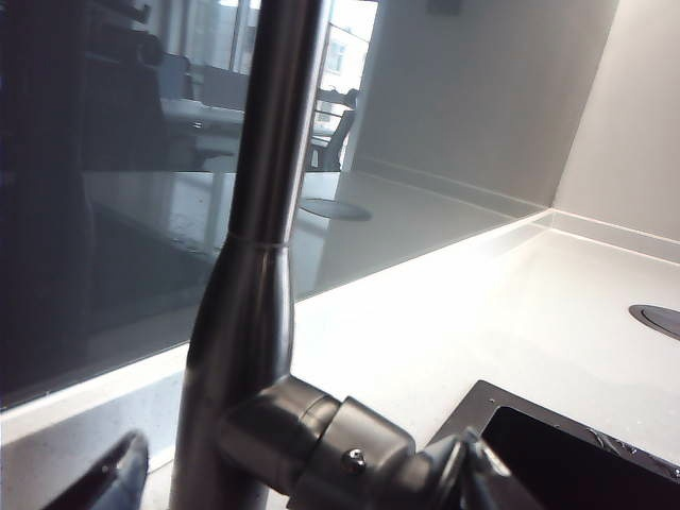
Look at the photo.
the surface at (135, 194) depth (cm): 22.6
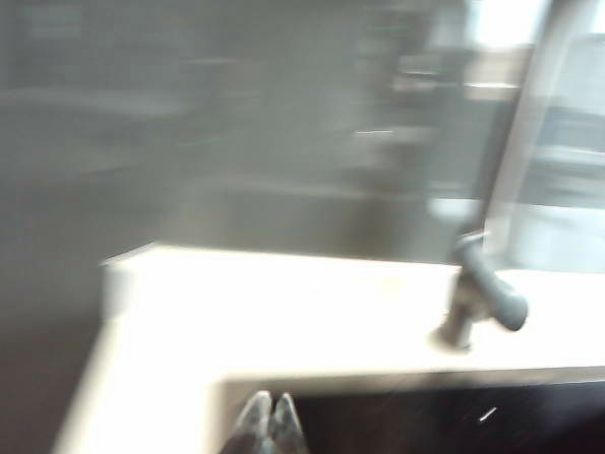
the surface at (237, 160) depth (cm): 46.7
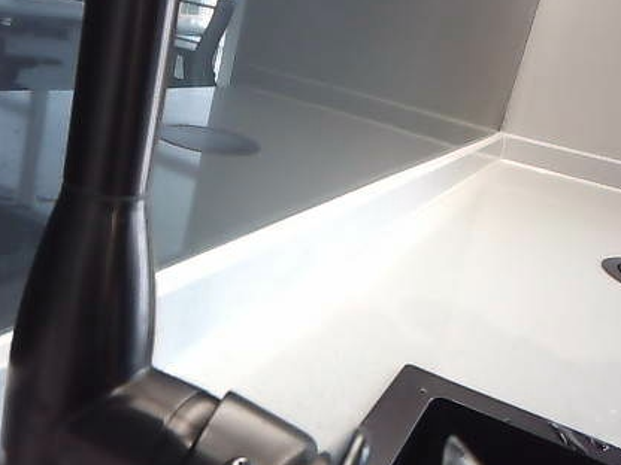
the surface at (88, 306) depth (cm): 18.6
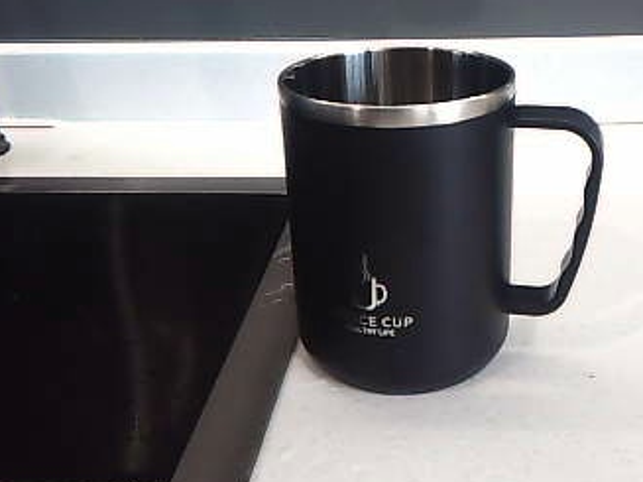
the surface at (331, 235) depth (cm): 30.4
